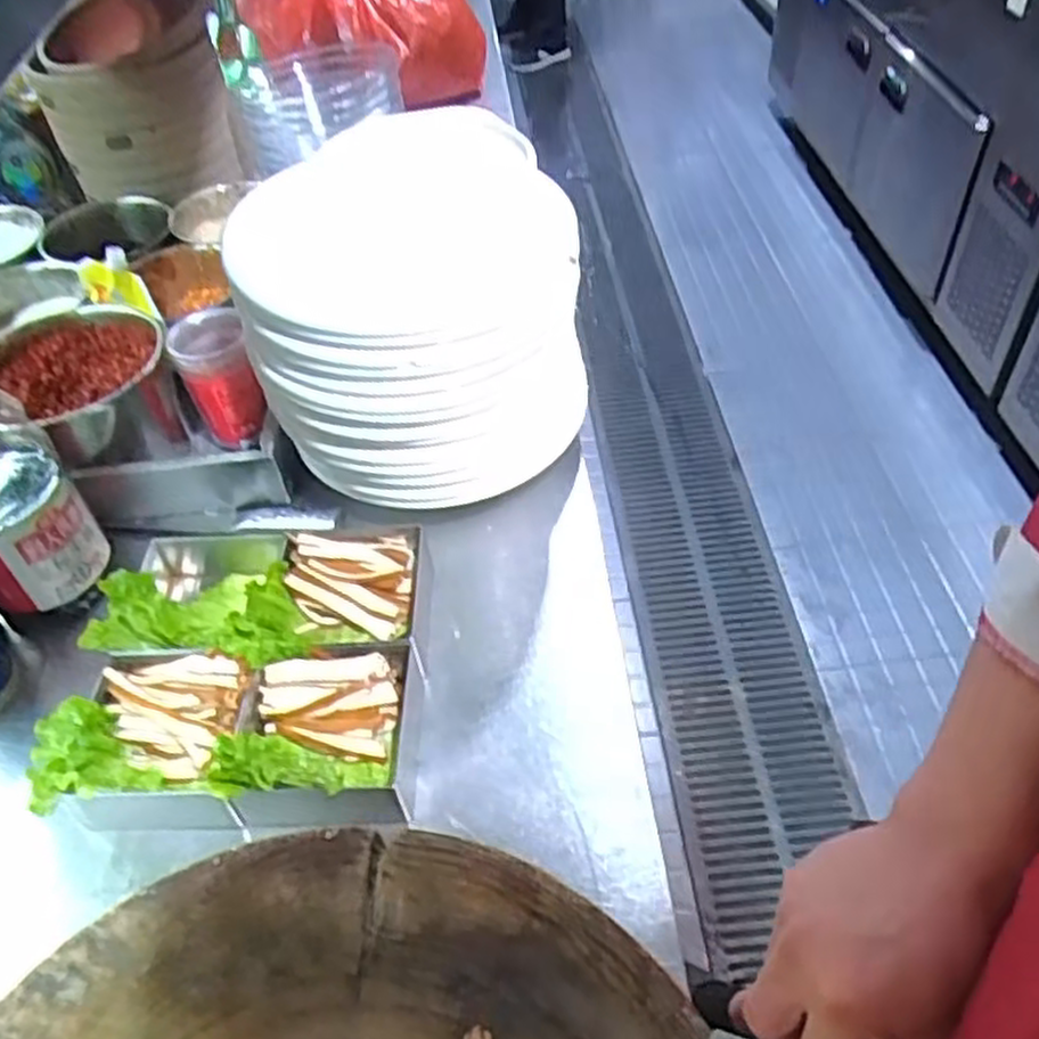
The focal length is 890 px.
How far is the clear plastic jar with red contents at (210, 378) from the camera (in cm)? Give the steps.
Edge pixels: (196, 312), (240, 449)
Real size ~ 14.5 cm
Size in the image = sqrt((240 - 196)**2 + (449 - 312)**2) = 144 px
Depth = focal length * real size / size in the image = 890 * 14.5 / 144 = 89.6 cm
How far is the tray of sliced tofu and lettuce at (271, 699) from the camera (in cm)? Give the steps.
Edge pixels: (37, 721), (418, 719)
Real size ~ 30.6 cm
Size in the image = sqrt((418 - 37)**2 + (721 - 719)**2) = 381 px
Depth = focal length * real size / size in the image = 890 * 30.6 / 381 = 71.5 cm
